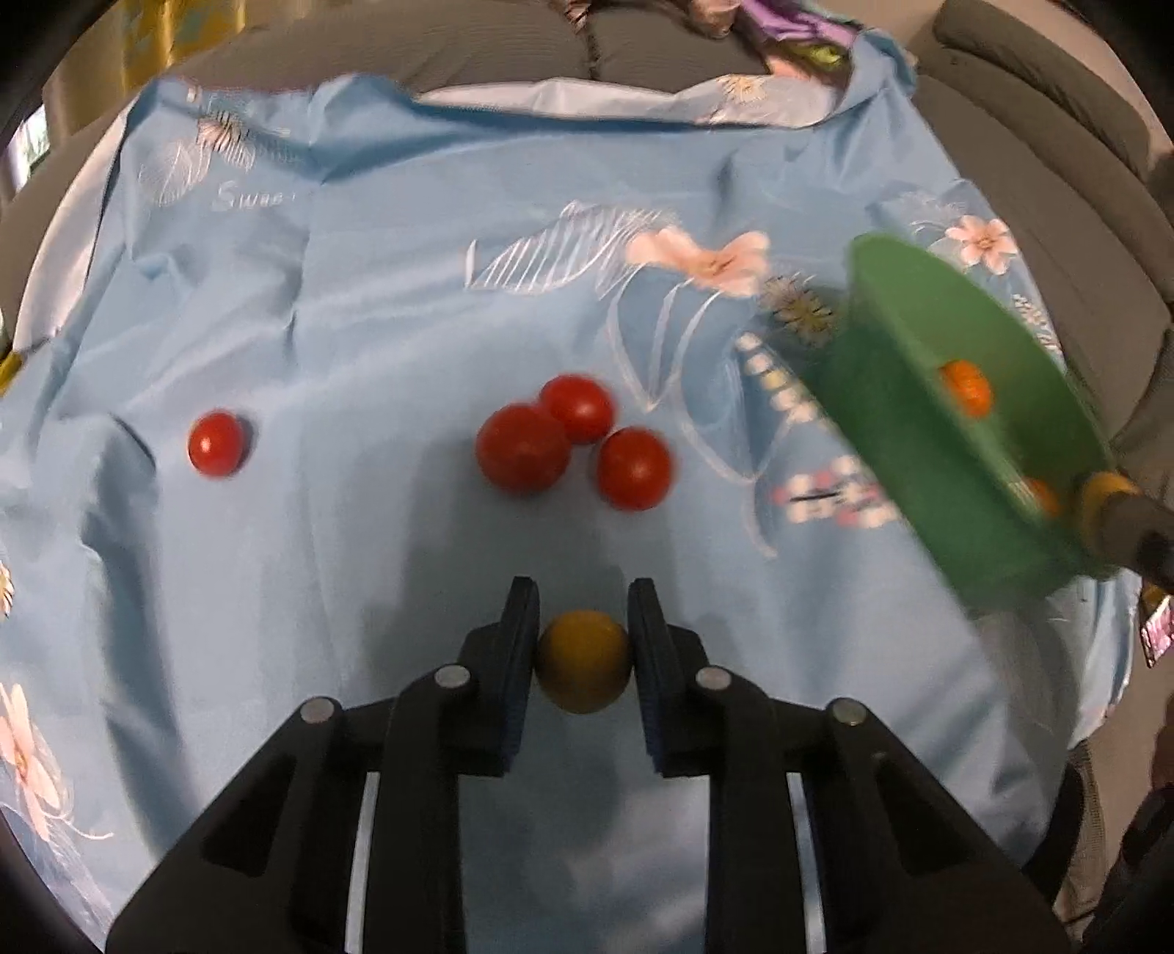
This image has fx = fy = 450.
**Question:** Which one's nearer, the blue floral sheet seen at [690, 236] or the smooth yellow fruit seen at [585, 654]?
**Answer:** smooth yellow fruit

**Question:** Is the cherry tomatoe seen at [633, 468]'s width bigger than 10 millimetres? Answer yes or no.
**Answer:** Yes.

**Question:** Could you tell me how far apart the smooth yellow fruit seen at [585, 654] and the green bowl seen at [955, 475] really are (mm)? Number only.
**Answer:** 124

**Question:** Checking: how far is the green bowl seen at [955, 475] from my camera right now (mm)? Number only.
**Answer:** 107

